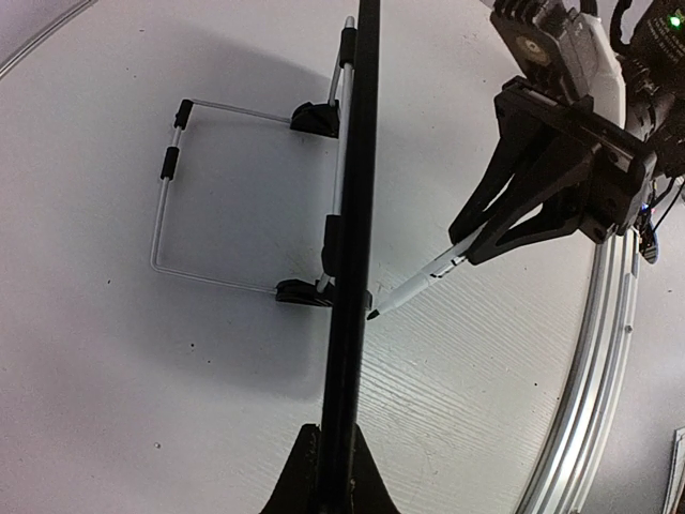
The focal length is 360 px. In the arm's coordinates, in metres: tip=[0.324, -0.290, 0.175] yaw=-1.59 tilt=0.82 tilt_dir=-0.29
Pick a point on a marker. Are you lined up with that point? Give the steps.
Marker: at (453, 257)
Going straight down, the gripper lands at: (271, 396)
Error right in the picture ~ 0.075 m
Error up in the picture ~ 0.073 m
Picture right, in the arm's axes = (cos(yaw), sin(yaw)) = (cos(-1.59), sin(-1.59)) = (-0.019, -1.000)
Picture up, in the arm's axes = (-sin(yaw), cos(yaw)) = (1.000, -0.019)
Move = error right * picture right + error up * picture up = 0.075 * (-0.019, -1.000) + 0.073 * (1.000, -0.019) = (0.072, -0.076) m
Goal = tip + move = (0.324, -0.290) + (0.072, -0.076) = (0.396, -0.366) m
Length of the move = sqrt(0.072**2 + (-0.076)**2) = 0.105 m
Lined up (within 0.02 m)? 0.105 >= 0.02, so no
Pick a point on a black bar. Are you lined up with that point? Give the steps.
Black bar: at (346, 342)
Going straight down, the gripper lands at: (271, 396)
Error right in the picture ~ -0.009 m, after correcting for the viewing angle (in raw pixels, the point is right of the landing spot)
Error up in the picture ~ 0.024 m
Picture right, in the arm's axes = (cos(yaw), sin(yaw)) = (cos(-1.59), sin(-1.59)) = (-0.019, -1.000)
Picture up, in the arm's axes = (-sin(yaw), cos(yaw)) = (1.000, -0.019)
Move = error right * picture right + error up * picture up = -0.009 * (-0.019, -1.000) + 0.024 * (1.000, -0.019) = (0.024, 0.009) m
Goal = tip + move = (0.324, -0.290) + (0.024, 0.009) = (0.348, -0.281) m
Length of the move = sqrt(0.024**2 + 0.009**2) = 0.026 m
Lined up (within 0.02 m)? 0.026 >= 0.02, so no
